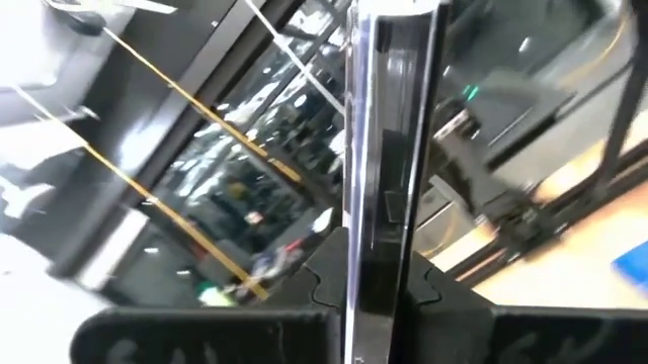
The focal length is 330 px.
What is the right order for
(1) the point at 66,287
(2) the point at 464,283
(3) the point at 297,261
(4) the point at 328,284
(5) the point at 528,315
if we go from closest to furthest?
(5) the point at 528,315 < (4) the point at 328,284 < (2) the point at 464,283 < (3) the point at 297,261 < (1) the point at 66,287

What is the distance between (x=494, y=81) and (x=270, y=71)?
102.92 inches

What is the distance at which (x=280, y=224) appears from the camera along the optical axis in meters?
4.001

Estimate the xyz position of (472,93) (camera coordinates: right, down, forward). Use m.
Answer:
(0.617, -0.391, 1.386)

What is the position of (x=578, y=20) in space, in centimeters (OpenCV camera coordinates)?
(240.1, -157.5, 309.6)

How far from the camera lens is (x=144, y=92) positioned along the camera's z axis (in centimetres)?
346.6

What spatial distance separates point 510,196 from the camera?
0.675 metres

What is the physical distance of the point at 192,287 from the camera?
4214 mm

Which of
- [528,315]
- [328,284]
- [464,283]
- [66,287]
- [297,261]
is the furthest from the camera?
[66,287]

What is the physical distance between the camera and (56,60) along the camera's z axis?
2.955m

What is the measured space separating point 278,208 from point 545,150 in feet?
9.008

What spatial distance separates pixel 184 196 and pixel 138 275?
1.349 m

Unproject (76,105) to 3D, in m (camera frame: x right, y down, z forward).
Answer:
(-2.736, -0.873, 3.538)

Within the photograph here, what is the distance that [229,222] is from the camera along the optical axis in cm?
406.5

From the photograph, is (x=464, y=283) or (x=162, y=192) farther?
(x=162, y=192)

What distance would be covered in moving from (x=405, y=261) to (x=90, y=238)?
16.152 feet

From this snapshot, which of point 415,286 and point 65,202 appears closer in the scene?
point 415,286

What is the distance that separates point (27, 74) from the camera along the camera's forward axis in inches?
110.56

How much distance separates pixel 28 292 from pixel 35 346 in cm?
62.6

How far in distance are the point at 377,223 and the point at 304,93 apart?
357.7 cm

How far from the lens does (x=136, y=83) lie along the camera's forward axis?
135.56 inches

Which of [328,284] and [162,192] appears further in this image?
[162,192]

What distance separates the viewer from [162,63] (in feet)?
11.010
